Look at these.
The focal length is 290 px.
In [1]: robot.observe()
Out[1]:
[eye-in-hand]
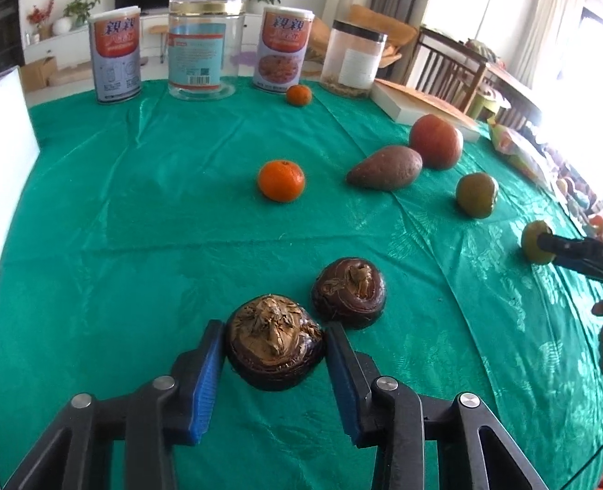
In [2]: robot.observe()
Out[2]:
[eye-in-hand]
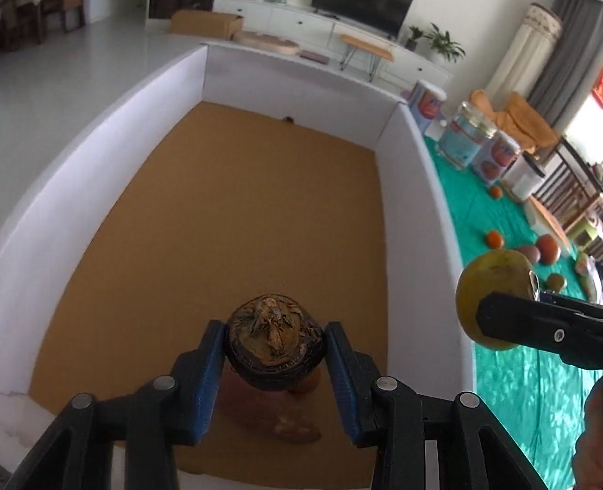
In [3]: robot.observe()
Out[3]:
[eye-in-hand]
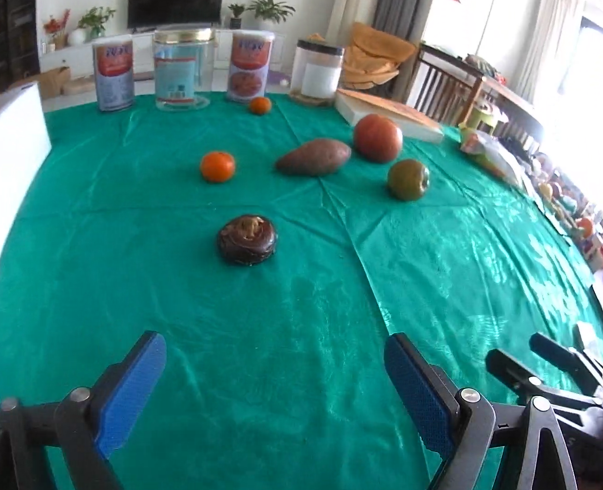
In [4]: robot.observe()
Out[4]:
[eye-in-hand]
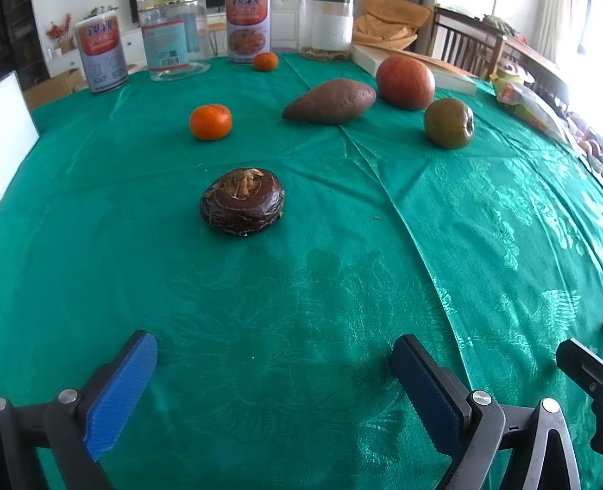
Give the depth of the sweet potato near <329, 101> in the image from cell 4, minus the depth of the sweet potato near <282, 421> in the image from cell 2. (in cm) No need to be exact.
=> 6cm
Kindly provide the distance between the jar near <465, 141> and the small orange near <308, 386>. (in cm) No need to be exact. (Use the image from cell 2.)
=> Approx. 51cm
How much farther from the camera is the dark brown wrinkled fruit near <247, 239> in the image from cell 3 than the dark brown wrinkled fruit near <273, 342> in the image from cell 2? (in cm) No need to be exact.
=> 10cm
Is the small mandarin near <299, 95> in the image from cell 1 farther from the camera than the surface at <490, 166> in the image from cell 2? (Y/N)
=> N
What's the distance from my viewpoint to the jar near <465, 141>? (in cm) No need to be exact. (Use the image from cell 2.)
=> Approx. 46cm
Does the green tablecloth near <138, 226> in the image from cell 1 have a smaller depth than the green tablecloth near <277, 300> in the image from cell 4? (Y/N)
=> N
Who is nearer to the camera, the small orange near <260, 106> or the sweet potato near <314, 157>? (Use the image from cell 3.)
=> The sweet potato
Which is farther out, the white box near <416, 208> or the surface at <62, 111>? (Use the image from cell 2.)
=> The surface at <62, 111>
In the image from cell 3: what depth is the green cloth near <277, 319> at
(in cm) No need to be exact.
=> Approx. 18cm
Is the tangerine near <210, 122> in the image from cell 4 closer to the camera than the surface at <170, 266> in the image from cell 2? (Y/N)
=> Y
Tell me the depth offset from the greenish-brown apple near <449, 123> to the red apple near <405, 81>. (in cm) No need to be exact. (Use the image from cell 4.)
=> Approx. 4cm
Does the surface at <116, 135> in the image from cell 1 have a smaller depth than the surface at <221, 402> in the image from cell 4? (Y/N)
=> N
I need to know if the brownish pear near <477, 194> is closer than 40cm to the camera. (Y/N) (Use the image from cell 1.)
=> Y
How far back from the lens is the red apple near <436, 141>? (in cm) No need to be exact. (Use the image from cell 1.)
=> Approx. 28cm
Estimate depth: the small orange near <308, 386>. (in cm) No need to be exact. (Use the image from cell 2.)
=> Approx. 18cm
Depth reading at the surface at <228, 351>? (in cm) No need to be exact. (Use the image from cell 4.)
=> Approx. 11cm
